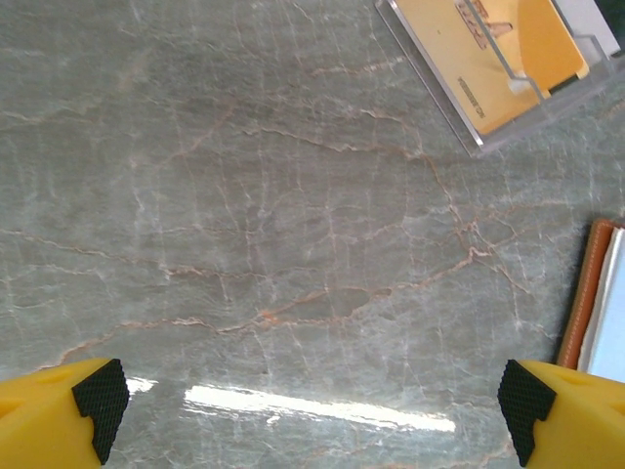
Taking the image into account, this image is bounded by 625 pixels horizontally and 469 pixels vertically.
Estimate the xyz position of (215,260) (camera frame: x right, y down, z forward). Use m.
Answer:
(-0.049, 0.013, 0.202)

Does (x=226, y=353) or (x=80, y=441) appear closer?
(x=80, y=441)

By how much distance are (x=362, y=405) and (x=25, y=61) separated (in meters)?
0.25

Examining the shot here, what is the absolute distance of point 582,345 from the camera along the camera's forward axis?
0.745 feet

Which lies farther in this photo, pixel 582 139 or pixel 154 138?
pixel 582 139

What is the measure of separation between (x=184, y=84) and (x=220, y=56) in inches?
0.95

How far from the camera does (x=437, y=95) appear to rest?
0.22 m

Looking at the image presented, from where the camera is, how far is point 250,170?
0.20 m

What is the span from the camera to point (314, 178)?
209 millimetres

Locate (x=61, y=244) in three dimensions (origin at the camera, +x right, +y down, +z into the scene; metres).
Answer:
(-0.123, 0.005, 0.191)

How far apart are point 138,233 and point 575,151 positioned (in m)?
0.26

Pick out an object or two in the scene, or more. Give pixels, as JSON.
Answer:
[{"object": "clear rack", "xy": [493, 73]}]

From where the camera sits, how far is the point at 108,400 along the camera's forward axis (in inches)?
3.43

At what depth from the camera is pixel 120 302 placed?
19.6cm

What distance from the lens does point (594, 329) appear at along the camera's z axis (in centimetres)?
22.7

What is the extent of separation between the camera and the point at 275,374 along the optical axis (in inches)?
8.23

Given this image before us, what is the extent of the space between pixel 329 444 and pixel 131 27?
24.6 centimetres
